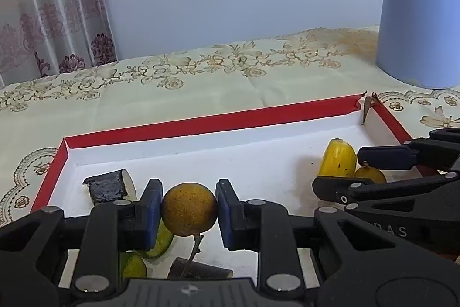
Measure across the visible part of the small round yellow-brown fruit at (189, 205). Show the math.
True size: about 2.2 cm
Opposite edges: (189, 182), (189, 235)
Size in the image = 235 - 182 = 53 px
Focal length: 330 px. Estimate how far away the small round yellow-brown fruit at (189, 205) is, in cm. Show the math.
Depth = focal length * true size / size in the image = 330 * 2.2 / 53 = 13.7 cm
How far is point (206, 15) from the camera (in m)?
1.13
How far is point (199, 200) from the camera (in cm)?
12.9
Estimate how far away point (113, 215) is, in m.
0.09
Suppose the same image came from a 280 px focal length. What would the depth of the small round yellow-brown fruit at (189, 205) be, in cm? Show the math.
Depth = focal length * true size / size in the image = 280 * 2.2 / 53 = 11.6 cm
